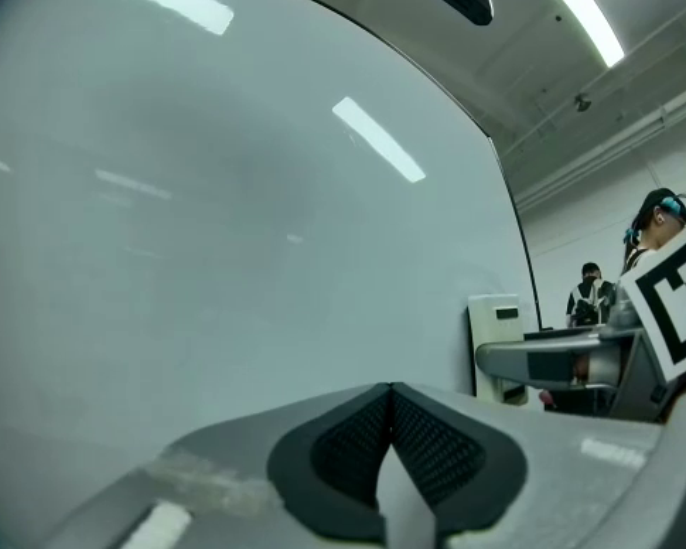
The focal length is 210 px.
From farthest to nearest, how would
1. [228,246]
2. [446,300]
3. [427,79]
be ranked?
[427,79], [446,300], [228,246]

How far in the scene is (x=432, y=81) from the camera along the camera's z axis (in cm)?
35.3

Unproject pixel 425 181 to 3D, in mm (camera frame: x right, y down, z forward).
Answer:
(97, -114, 233)

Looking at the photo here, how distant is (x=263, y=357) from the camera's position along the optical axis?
0.407 feet

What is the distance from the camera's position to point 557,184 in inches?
65.93

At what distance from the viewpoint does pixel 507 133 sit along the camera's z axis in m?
2.137

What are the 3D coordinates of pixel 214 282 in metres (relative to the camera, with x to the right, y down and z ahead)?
(-0.076, 0.005, 0.120)

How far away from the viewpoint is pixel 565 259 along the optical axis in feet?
6.271

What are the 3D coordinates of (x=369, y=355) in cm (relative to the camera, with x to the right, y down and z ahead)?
(1.9, 6.2, 15.5)

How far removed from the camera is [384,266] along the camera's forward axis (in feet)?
0.581

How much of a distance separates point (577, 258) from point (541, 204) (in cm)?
98.9

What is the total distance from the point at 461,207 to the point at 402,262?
0.162 meters

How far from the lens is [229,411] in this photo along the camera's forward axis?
118 millimetres

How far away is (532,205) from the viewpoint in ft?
7.131

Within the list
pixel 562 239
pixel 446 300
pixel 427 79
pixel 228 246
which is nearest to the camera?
pixel 228 246

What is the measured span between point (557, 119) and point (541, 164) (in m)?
0.699

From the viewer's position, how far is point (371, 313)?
163mm

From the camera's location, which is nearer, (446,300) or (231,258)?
(231,258)

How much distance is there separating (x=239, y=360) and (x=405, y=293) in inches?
5.39

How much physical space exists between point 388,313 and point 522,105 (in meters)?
3.480

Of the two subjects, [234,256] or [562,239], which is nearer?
[234,256]

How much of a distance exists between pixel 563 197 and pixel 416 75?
3.374m

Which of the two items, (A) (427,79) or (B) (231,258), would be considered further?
(A) (427,79)
